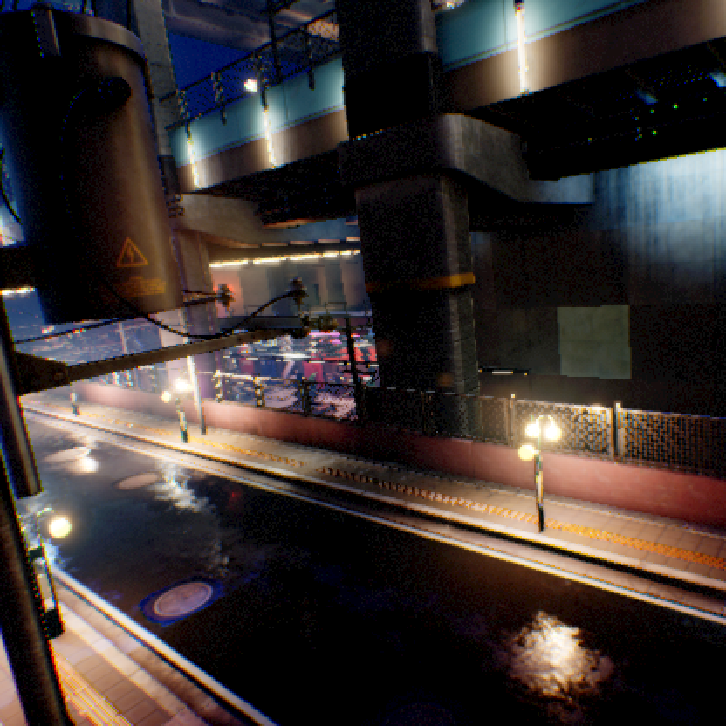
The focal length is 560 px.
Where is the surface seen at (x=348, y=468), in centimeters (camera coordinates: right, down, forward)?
(-35, 305, 1613)

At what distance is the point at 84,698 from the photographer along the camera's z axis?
27.9 ft

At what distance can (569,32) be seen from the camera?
12.4 meters

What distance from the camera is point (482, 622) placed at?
897 cm

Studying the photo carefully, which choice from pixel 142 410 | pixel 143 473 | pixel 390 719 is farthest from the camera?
pixel 142 410

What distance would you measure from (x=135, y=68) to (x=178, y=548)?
11827 mm

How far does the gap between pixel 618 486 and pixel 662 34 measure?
9.50 m

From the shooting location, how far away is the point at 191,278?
25206mm

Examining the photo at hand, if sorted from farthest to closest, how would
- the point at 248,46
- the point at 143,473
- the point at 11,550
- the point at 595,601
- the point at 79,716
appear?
1. the point at 248,46
2. the point at 143,473
3. the point at 595,601
4. the point at 79,716
5. the point at 11,550

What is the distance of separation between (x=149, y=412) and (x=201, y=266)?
23.1 ft

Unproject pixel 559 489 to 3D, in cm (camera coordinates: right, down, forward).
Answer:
(453, 291, 1238)

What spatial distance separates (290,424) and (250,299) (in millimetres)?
50699

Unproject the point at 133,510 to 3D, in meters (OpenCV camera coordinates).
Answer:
(-6.15, 4.03, 15.91)

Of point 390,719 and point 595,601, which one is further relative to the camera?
point 595,601

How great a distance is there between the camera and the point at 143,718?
793 cm

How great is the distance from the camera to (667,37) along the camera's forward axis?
1103 centimetres

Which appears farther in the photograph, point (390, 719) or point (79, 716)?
point (79, 716)

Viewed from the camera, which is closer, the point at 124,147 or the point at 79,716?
the point at 124,147

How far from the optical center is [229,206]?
25.8m

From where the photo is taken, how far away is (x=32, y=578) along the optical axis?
11.1ft

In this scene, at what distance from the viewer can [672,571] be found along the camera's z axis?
9.08 m

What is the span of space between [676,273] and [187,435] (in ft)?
61.8

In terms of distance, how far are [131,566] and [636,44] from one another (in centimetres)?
1569
